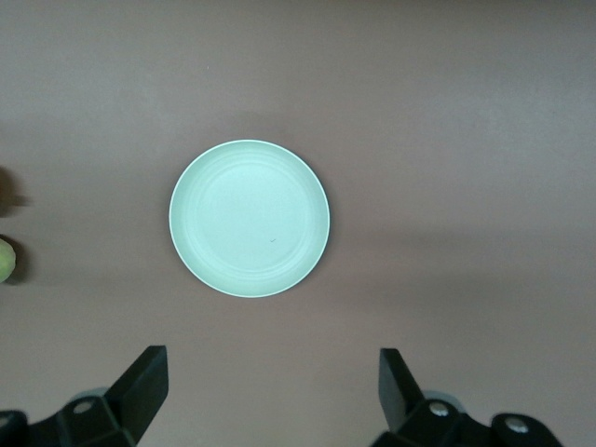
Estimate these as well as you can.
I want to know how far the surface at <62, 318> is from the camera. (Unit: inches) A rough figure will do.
22 inches.
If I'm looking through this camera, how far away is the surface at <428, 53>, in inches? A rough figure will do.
19 inches.
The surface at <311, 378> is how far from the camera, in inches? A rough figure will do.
23 inches.
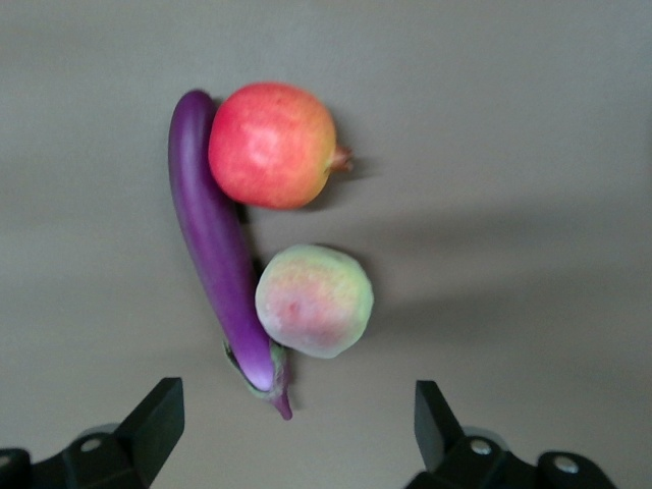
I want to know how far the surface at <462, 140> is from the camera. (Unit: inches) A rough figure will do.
11 inches.
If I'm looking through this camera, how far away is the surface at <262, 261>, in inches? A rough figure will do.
12 inches.
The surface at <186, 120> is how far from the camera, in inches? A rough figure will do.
10 inches.
